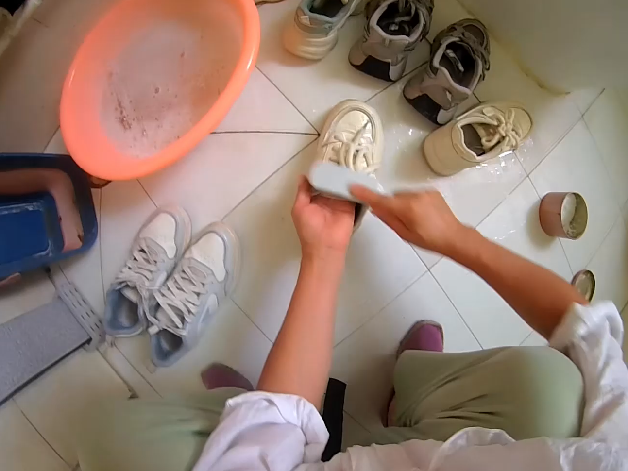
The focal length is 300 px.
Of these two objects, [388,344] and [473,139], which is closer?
[473,139]

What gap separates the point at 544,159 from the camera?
49.5cm

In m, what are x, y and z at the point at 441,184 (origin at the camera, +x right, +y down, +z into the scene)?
(0.227, -0.095, 0.495)

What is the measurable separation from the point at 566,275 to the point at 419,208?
0.510 m

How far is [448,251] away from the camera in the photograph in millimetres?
341

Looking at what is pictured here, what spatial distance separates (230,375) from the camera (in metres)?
0.488

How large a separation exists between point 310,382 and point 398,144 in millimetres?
391

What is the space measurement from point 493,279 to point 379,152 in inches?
9.96

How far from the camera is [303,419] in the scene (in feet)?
0.834

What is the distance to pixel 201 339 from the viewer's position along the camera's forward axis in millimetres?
500

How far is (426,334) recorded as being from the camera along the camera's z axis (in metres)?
0.480

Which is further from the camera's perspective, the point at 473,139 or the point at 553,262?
the point at 553,262

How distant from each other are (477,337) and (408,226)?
367mm

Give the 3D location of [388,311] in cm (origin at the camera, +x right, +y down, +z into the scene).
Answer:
(13.2, 13.4, 50.8)

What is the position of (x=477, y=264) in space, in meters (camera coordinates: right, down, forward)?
(0.200, 0.033, 0.325)

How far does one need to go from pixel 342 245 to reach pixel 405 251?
0.187 meters

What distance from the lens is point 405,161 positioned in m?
0.485

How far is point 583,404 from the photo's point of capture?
121 millimetres

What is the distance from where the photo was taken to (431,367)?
331 millimetres

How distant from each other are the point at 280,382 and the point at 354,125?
1.207 feet
